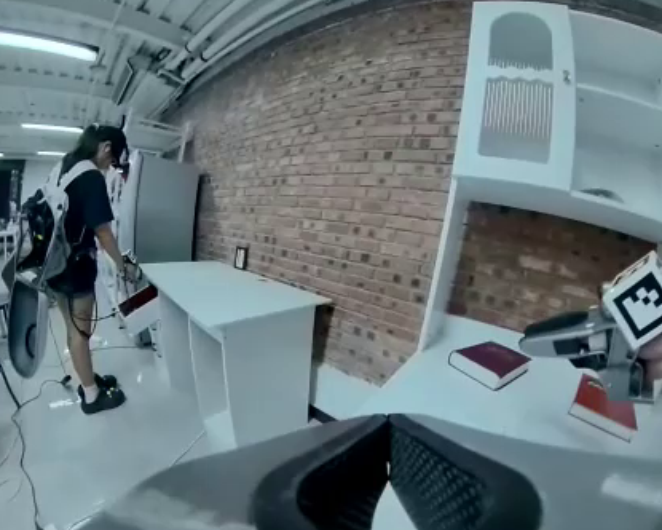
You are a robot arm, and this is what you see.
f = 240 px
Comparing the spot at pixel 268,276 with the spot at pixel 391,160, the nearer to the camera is the spot at pixel 391,160.
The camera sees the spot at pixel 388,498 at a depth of 0.370 meters.
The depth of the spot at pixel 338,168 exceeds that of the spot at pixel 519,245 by 0.463 meters.
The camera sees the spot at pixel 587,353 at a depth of 0.164 meters.
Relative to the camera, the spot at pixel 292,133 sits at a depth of 1.347 meters.
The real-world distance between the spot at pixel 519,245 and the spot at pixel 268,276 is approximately 1.323 meters.
